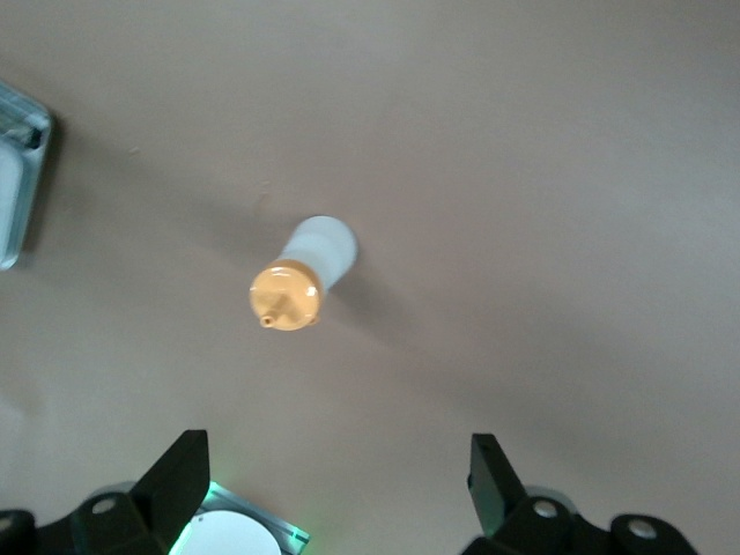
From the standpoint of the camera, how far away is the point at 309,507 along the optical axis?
60.9cm

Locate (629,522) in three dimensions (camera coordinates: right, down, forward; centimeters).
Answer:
(5.7, 5.4, 9.8)

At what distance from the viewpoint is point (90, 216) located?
517 millimetres

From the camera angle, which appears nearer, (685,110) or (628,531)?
(628,531)

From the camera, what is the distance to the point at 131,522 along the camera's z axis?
3.98 inches

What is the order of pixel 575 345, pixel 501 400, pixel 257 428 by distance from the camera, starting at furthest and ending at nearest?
1. pixel 257 428
2. pixel 501 400
3. pixel 575 345

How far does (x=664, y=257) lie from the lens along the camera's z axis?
0.445 m

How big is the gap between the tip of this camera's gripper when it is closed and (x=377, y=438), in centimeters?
41.8

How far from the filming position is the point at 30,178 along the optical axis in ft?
1.601

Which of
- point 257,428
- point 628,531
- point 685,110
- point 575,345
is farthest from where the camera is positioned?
point 257,428

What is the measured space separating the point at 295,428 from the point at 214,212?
0.939 feet

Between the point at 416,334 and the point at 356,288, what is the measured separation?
86 mm

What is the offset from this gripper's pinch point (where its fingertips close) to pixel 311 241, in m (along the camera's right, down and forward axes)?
(-0.045, -0.095, 0.247)

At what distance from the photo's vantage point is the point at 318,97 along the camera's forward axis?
0.443 meters

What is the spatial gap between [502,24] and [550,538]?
428 millimetres

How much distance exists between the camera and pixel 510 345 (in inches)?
19.53

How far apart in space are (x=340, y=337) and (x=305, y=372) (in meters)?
0.067

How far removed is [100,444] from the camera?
0.626 metres

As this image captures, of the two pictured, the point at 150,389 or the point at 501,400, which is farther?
the point at 150,389

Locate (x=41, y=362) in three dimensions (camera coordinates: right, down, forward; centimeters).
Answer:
(-44.5, 11.1, 59.4)

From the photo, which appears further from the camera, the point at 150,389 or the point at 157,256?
the point at 150,389

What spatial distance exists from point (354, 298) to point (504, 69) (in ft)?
0.903

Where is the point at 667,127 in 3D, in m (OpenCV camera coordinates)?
(0.273, -0.140, 0.409)

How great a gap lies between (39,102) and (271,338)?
361 millimetres

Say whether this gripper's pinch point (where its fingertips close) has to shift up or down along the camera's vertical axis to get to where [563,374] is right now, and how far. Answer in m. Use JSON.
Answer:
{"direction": "down", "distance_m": 0.046}

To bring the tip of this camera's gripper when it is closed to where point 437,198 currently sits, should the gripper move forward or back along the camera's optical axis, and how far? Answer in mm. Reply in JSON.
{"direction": "forward", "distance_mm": 294}

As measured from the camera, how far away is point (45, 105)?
1.586 ft
